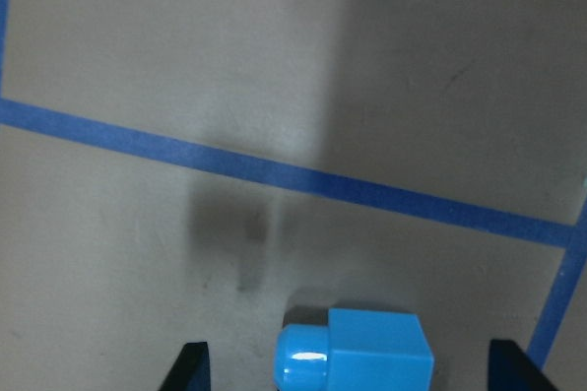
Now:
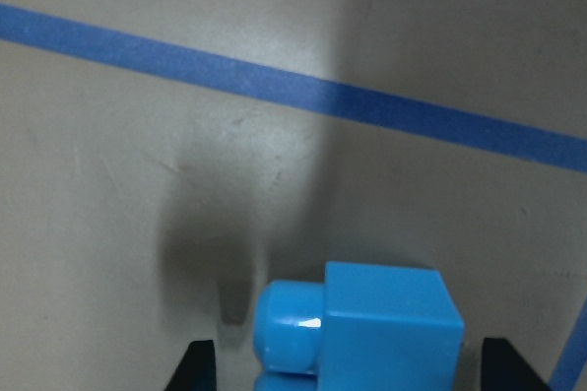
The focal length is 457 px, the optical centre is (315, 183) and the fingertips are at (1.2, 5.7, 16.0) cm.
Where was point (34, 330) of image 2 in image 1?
[92, 364]
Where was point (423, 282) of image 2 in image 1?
[404, 324]
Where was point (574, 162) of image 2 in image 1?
[517, 232]
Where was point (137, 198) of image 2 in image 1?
[182, 260]
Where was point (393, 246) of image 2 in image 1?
[381, 297]
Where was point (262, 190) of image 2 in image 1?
[279, 254]
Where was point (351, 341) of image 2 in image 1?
[348, 371]
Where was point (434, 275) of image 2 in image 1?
[413, 318]
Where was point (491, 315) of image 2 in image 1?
[458, 351]
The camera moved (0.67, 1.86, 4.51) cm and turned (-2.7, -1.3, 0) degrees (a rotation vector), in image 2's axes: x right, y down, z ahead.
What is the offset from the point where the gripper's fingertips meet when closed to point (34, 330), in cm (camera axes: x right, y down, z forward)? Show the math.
Same point in image 1: (92, 364)
Lens distortion: small
Corrected for the turn = (92, 364) rotated by (2.7, 1.3, 0) degrees = (108, 338)
Shift in x = 108 - 34 = 74 px
Pixels from centre = 108 - 315 = -207 px
Depth = (focal length × move right - pixels from centre × move ahead) / shift = (457 × 0.67 - (-207) × 4.51) / 74 = (306.19 - (-933.57)) / 74 = 1239.76 / 74 = 16.8 cm
Right of the camera = (x - centre x) × depth / focal length = (34 - 315) × 16.8 / 457 = -10.3 cm
Down from the camera = (y - centre y) × depth / focal length = (330 - 183) × 16.8 / 457 = 5.4 cm
Offset = (right, down, depth) - fingertips = (-10.3, 5.4, 16.8) - (1.2, 5.7, 16.0) = (-11.5, -0.3, 0.8) cm
Between the fingers? no
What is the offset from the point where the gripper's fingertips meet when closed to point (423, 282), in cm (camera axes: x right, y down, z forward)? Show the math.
Same point in image 1: (404, 324)
Lens distortion: small, but the shift is too small to rely on once the turn is undone
Depth ≈ 14.2 cm
Right of the camera = (x - centre x) × depth / focal length = (423 - 315) × 14.2 / 457 = 3.4 cm
Down from the camera = (y - centre y) × depth / focal length = (282 - 183) × 14.2 / 457 = 3.1 cm
Offset = (right, down, depth) - fingertips = (3.4, 3.1, 14.2) - (1.2, 5.7, 16.0) = (2.2, -2.6, -1.8) cm
Between the fingers? no
